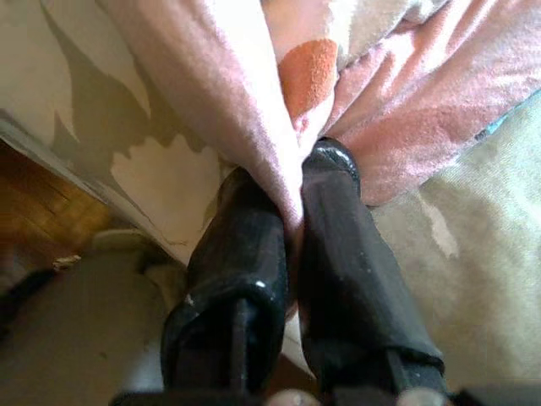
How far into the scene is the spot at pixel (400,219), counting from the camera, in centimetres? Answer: 10.5 centimetres
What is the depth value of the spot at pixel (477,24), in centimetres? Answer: 8.4 centimetres
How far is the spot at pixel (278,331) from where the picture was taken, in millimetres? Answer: 62 millimetres
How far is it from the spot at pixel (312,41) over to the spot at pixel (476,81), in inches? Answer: 1.9 inches
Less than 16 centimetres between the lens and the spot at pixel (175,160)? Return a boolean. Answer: true
